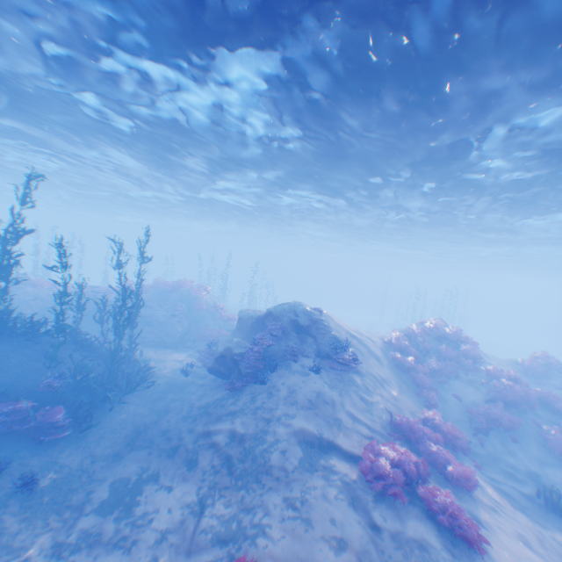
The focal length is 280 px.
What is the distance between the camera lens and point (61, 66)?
418 inches

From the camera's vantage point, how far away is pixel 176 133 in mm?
14750

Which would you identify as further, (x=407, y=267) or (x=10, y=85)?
(x=407, y=267)

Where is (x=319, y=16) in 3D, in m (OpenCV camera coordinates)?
(0.98, -6.79, 7.21)

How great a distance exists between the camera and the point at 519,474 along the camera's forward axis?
11.3 meters

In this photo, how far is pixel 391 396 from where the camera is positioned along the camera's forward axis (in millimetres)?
12188

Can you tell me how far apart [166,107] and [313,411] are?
13975mm

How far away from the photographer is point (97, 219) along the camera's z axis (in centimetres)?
5928

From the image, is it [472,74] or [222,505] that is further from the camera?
[472,74]

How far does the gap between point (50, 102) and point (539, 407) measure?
27.9 metres

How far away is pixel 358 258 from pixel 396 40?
59166 mm

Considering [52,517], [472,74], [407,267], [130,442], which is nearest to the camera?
[52,517]

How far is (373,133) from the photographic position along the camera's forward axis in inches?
484

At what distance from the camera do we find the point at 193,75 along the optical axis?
33.2 feet

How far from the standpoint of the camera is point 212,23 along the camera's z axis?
785 centimetres

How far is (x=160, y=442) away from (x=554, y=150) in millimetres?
19008

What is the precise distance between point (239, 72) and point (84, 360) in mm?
13411

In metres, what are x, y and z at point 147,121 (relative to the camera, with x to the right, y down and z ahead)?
(-6.61, -7.91, 13.95)

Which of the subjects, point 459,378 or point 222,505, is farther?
point 459,378

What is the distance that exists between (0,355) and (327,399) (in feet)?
39.9

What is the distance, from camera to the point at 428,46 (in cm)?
766

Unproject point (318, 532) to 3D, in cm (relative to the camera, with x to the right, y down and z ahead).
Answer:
(88, 592, 661)

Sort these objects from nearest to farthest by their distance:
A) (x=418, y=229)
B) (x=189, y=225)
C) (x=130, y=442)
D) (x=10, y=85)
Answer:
(x=130, y=442)
(x=10, y=85)
(x=418, y=229)
(x=189, y=225)
